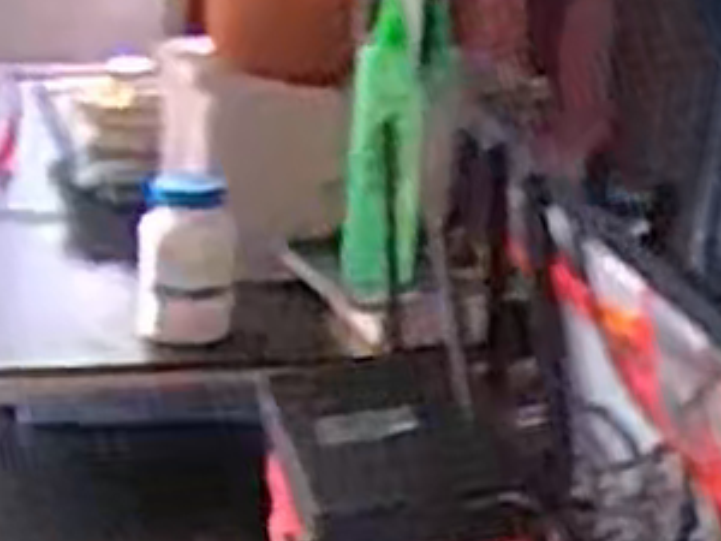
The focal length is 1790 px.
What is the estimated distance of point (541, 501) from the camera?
903 mm

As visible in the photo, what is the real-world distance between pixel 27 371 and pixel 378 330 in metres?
0.231

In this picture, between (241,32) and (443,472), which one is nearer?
(443,472)

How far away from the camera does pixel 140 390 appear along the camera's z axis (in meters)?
1.181

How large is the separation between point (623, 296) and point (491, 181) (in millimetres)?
250

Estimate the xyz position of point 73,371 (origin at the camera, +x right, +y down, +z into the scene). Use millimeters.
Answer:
(-183, 65, 1164)

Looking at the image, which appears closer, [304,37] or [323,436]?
[323,436]

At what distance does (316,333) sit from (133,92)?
13.65 inches

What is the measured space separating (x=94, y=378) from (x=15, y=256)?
0.231 metres

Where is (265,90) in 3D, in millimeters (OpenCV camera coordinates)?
(-71, -136, 1370)

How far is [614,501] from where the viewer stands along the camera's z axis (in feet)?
3.209

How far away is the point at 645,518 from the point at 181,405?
36.7cm

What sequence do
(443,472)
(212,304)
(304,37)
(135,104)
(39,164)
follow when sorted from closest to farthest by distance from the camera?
(443,472)
(212,304)
(304,37)
(135,104)
(39,164)

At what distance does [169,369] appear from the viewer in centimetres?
115.7

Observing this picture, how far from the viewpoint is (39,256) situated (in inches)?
53.71

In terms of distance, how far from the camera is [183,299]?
3.876 ft

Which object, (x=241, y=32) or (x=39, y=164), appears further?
(x=39, y=164)

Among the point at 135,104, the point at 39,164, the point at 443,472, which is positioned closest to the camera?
the point at 443,472

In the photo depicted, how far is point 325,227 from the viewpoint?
133.6 centimetres

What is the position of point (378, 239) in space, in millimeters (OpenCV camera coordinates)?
(14, -23, 1319)

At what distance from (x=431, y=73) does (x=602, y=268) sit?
0.243 m

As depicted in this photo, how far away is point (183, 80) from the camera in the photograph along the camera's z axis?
135.9 centimetres

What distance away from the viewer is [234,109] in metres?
1.382
